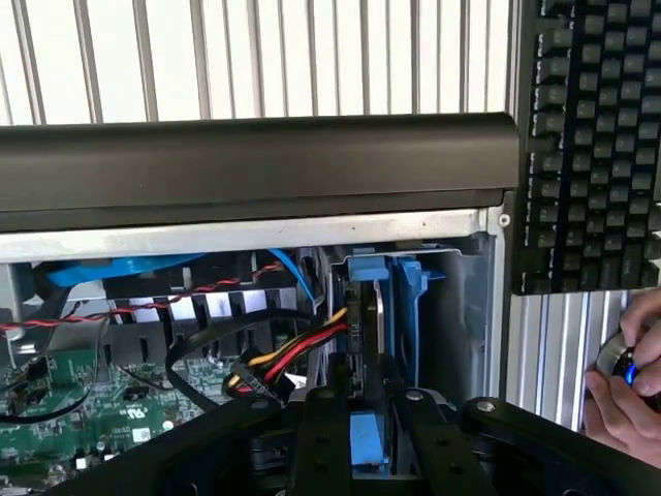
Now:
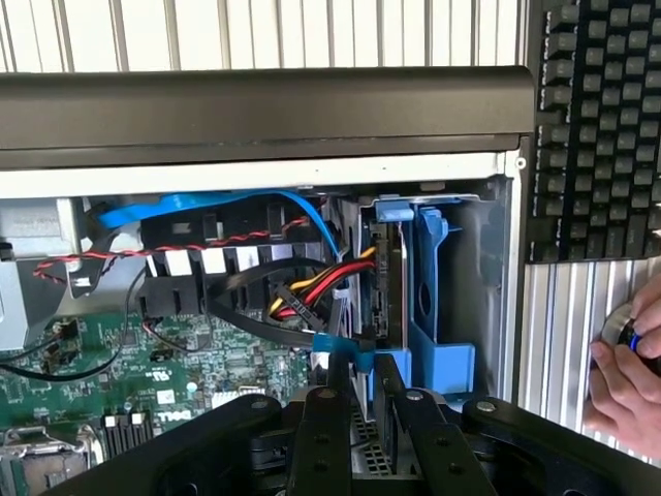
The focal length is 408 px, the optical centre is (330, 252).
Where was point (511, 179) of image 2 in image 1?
[494, 236]
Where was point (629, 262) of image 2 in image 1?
[624, 292]
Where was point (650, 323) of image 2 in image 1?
[647, 356]
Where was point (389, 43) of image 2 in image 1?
[374, 66]
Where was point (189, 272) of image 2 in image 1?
[157, 318]
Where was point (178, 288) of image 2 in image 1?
[145, 335]
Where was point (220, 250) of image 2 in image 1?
[188, 298]
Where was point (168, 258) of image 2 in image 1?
[133, 305]
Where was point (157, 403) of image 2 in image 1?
[132, 441]
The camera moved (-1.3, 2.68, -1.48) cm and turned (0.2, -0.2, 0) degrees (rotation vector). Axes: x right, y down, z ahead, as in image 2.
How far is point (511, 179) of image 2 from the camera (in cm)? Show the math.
Same point in image 1: (494, 236)
Lens distortion: small
With the camera's turn undone = (494, 236) rotated by (-0.2, 0.2, 0) degrees = (496, 237)
Disparity in y = 237 - 179 = 58 px
Pixels from centre = 237 - 252 = -15 px
Depth = (focal length × move down - pixels from centre × move ahead) / disparity = (408 × 2.68 - (-15) × (-1.48)) / 58 = (1093.44 - 22.2) / 58 = 1071.24 / 58 = 18.5 cm
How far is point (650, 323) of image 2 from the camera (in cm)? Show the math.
Same point in image 1: (647, 356)
Lens distortion: small
With the camera's turn undone = (647, 356) rotated by (-0.2, 0.2, 0) degrees = (650, 358)
Disparity in y = 358 - 323 = 35 px
Pixels from centre = 358 - 252 = 106 px
Depth = (focal length × move down - pixels from centre × move ahead) / disparity = (408 × 2.68 - 106 × (-1.48)) / 35 = (1093.44 - (-156.88)) / 35 = 1250.32 / 35 = 35.7 cm
